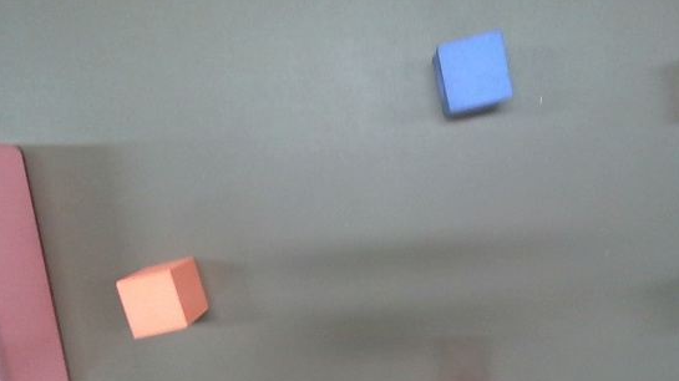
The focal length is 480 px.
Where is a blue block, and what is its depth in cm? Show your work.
Pixel: (471, 71)
Opposite edges: (464, 39), (481, 109)
Span in pixels = √((481 − 464)² + (109 − 39)²) = 72 px
Real span ≈ 6.3 cm
Depth = focal length × real span ÷ span in pixels = 480 × 6.3 ÷ 72 = 42.0 cm
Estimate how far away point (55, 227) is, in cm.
54.1
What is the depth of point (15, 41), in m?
0.50
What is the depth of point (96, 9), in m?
0.49
